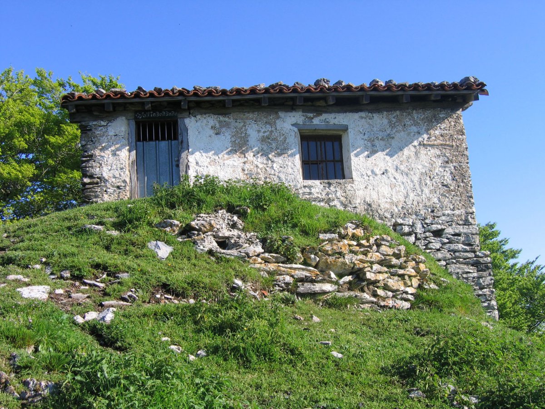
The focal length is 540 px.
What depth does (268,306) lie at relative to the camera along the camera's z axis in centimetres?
662

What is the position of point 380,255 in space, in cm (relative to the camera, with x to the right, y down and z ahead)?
(184, 88, 916)

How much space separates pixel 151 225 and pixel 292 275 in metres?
2.54

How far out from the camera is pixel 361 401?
195 inches

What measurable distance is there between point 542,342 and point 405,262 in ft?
8.36

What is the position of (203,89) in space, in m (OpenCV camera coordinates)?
(-1.45, -2.40, 11.22)

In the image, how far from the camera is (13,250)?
7.98 metres

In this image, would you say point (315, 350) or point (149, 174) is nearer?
point (315, 350)

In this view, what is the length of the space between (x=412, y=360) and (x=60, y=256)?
196 inches

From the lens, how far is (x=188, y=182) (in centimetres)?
1026

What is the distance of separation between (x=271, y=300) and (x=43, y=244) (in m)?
3.70

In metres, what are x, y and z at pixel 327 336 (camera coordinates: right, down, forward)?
(0.66, 1.59, 6.44)

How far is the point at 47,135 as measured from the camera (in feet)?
59.1

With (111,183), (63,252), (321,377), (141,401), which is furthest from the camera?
(111,183)

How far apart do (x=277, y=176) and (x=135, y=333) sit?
19.8 ft

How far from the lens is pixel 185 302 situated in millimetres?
6922

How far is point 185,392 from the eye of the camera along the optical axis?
4289 mm

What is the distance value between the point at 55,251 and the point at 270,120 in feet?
17.8

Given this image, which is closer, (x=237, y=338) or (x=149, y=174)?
(x=237, y=338)

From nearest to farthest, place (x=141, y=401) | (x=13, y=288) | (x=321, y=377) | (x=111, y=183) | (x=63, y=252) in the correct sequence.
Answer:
1. (x=141, y=401)
2. (x=321, y=377)
3. (x=13, y=288)
4. (x=63, y=252)
5. (x=111, y=183)

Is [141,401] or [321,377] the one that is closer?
[141,401]

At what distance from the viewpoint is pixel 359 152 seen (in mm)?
11477

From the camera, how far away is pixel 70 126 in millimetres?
18203
